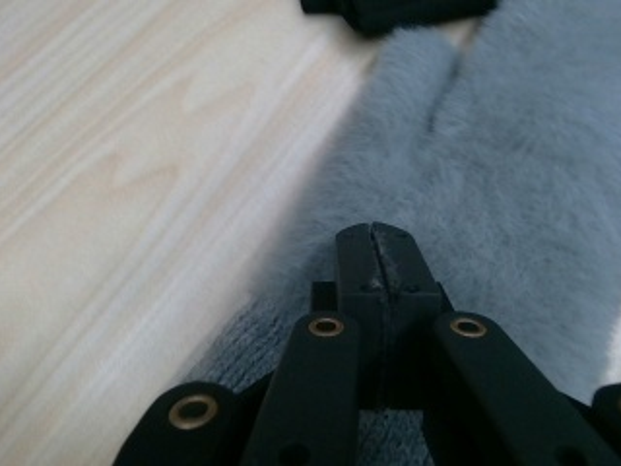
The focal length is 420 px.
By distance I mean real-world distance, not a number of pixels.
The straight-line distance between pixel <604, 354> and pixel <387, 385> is 2.6 in.
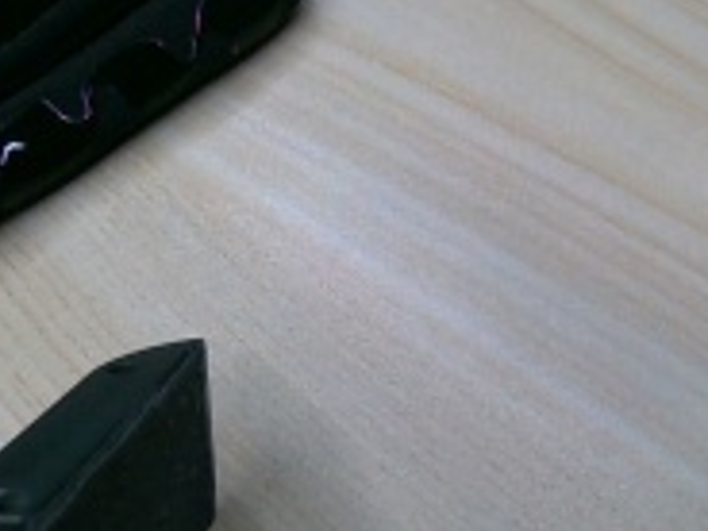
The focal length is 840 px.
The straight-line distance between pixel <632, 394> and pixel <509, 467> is 0.8 in.
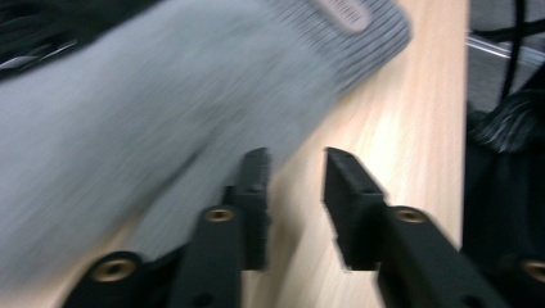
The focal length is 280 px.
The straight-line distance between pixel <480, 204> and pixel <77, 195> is 10.3 in.
